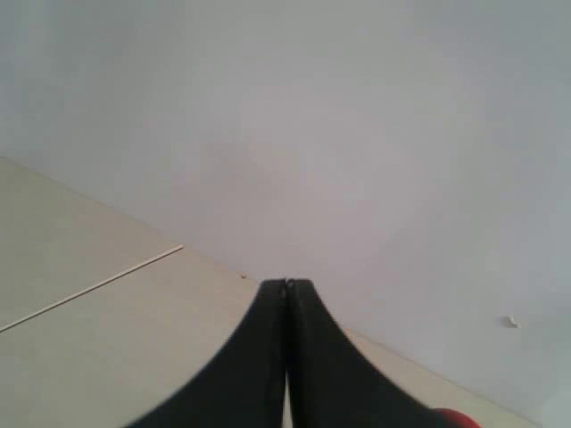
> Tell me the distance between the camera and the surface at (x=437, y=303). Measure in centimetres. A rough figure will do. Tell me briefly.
67 centimeters from the camera.
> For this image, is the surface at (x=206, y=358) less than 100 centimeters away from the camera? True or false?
True.
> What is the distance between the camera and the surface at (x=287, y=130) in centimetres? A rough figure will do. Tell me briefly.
About 68 centimeters from the camera.
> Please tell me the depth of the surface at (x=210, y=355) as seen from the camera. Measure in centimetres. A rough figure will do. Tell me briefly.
The surface at (x=210, y=355) sits about 54 centimeters away.
